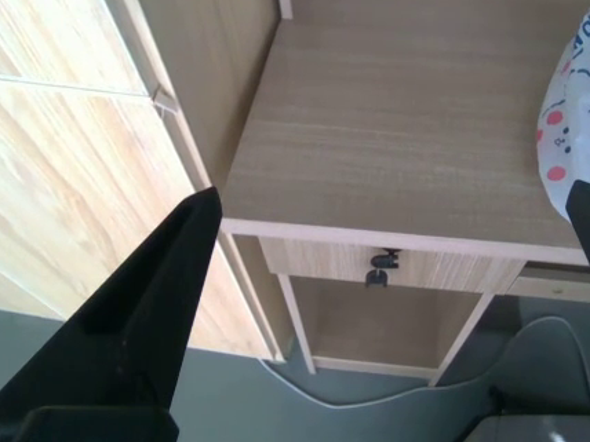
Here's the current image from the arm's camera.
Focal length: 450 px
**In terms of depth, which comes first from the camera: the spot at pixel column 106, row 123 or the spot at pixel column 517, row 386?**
the spot at pixel column 106, row 123

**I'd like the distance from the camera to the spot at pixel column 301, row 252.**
around 519 mm

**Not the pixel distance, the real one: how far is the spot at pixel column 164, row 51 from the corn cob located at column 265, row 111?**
I don't see any corn cob in this image.

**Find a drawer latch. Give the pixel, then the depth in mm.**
column 379, row 269, 480 mm

